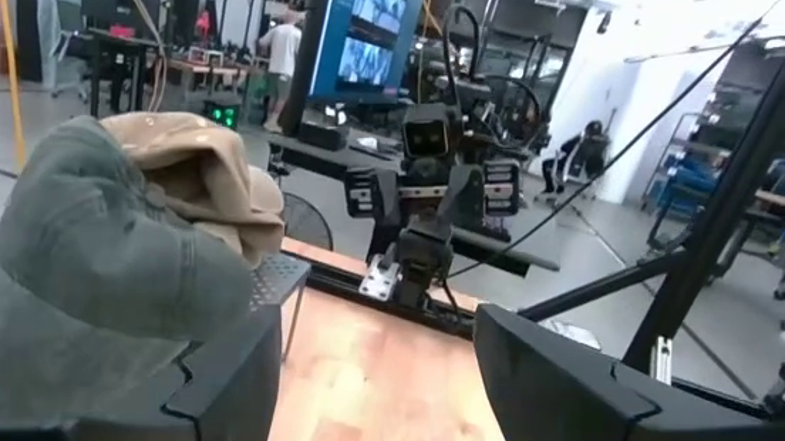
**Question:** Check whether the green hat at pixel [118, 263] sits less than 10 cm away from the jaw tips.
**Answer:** nope

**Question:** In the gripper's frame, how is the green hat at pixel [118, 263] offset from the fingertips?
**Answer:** left 14.7 cm / down 5.8 cm / forward 17.0 cm

